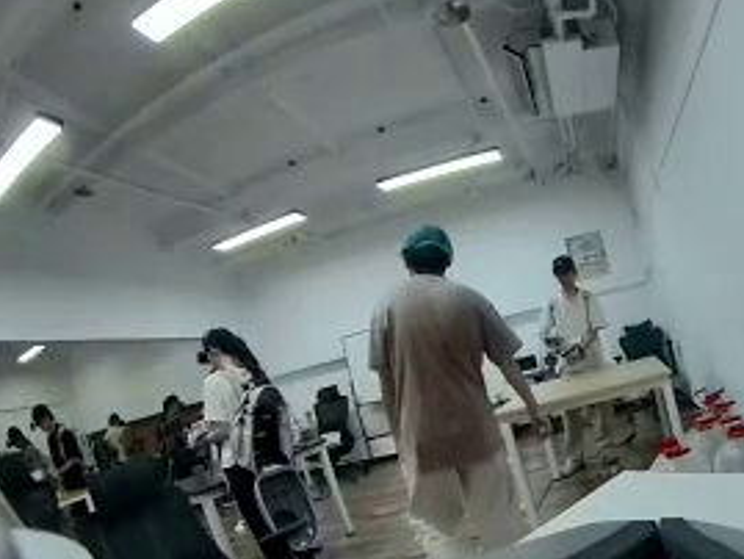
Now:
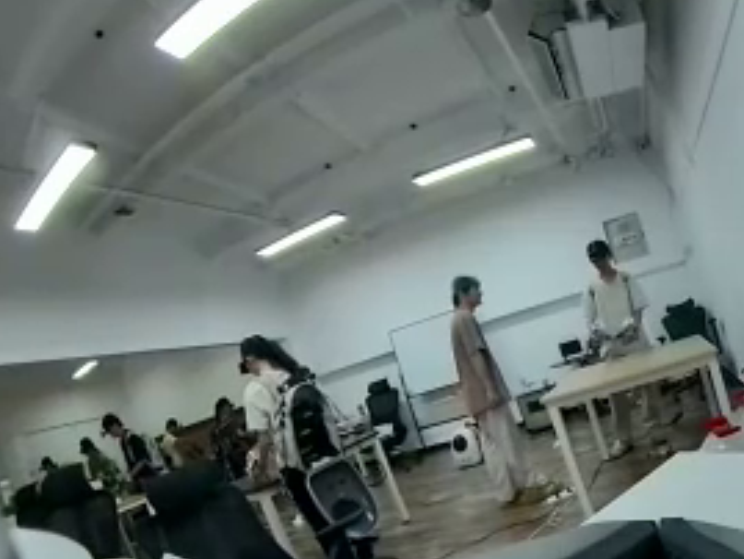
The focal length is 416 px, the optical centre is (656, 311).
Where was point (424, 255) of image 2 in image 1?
[382, 261]
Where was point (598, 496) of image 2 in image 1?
[547, 513]
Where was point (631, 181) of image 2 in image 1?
[596, 200]
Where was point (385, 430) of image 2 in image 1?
[333, 438]
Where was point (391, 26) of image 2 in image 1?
[368, 28]
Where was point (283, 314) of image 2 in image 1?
[235, 311]
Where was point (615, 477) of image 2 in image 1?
[565, 495]
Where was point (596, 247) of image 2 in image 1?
[561, 262]
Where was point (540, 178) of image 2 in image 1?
[505, 191]
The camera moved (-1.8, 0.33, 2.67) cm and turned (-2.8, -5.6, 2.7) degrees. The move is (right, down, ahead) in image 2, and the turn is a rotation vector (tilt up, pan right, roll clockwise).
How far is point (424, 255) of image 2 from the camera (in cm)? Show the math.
Same point in image 1: (382, 261)
Lens distortion: too large to triangulate
Depth ≈ 509.9 cm
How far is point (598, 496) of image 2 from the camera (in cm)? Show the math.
Same point in image 1: (547, 513)
Lens distortion: too large to triangulate
Depth ≈ 268.2 cm
